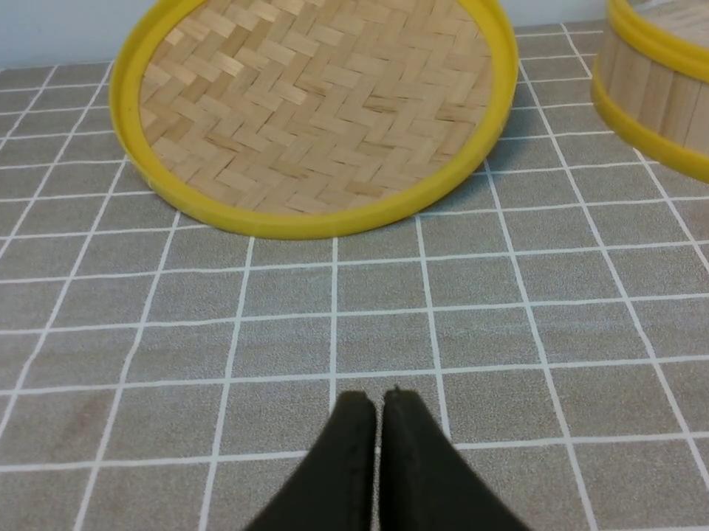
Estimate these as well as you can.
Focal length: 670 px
A straight line from the surface at (553, 355) to the surface at (389, 27) would be 276 millimetres long.
When the surface at (162, 437) and the surface at (581, 68) are compared by distance to the camera, the closer is the surface at (162, 437).
Measured from the camera, the farther of the surface at (507, 400) and the surface at (339, 221) is the surface at (339, 221).
The camera depth at the surface at (311, 164) is 414 millimetres.
From the look of it, the surface at (389, 27) is 470 millimetres from the camera.
From where the picture was taken, the surface at (553, 355) is about 299 millimetres away.
